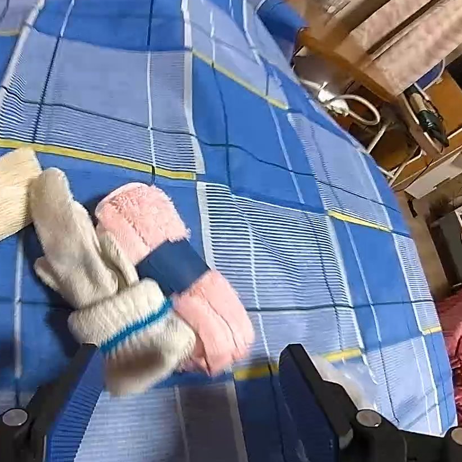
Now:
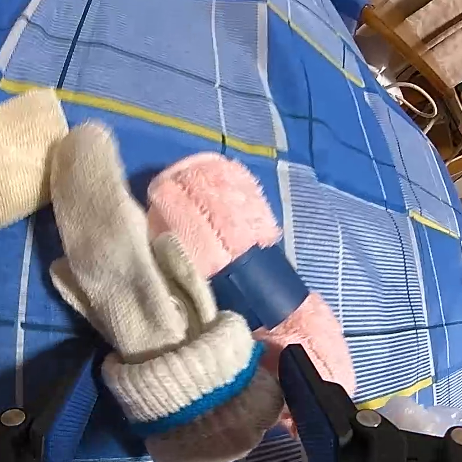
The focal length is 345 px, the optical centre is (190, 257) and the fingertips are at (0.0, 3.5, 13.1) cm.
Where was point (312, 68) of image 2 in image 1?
[232, 102]
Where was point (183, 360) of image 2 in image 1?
[114, 305]
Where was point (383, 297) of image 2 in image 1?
[298, 281]
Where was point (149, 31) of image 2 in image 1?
[98, 87]
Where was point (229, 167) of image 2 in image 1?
[148, 191]
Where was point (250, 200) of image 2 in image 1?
[161, 211]
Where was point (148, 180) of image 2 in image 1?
[96, 203]
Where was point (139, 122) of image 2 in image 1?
[90, 163]
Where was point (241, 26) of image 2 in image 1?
[170, 74]
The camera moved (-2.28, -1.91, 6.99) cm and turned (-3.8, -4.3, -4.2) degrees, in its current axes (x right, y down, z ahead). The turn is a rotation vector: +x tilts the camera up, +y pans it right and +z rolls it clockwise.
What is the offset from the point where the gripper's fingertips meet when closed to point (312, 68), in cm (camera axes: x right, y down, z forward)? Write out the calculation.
In image 1: (232, 102)
Lens distortion: too large to triangulate
Depth by eye: about 25.2 cm
Right of the camera: about 10.6 cm
Down from the camera: about -16.3 cm
From the fingertips = (right, down, depth) - fingertips = (10.6, -16.3, 25.2) - (0.0, 3.5, 13.1) = (10.6, -19.8, 12.1) cm
Is that point where the fingertips would close? no
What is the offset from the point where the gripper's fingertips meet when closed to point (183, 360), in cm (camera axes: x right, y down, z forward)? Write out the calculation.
In image 1: (114, 305)
Lens distortion: small
Corrected for the turn = (114, 305) rotated by (3.8, 4.3, 4.2) degrees = (139, 277)
Shift in y = 277 - 360 = -83 px
Pixels from centre = 277 - 257 = 20 px
Depth = (focal length * move down - pixels from centre * move ahead) / shift = (345 * (-1.91) - 20 * 6.99) / (-83) = (-658.95 - 139.8) / (-83) = -798.75 / (-83) = 9.6 cm
Right of the camera = (x - centre x) * depth / focal length = (183 - 190) * 9.6 / 345 = -0.2 cm
Down from the camera = (y - centre y) * depth / focal length = (360 - 257) * 9.6 / 345 = 2.9 cm
From the fingertips = (right, down, depth) - fingertips = (-0.2, 2.9, 9.6) - (0.0, 3.5, 13.1) = (-0.2, -0.6, -3.5) cm
Is that point where the fingertips would close? maybe
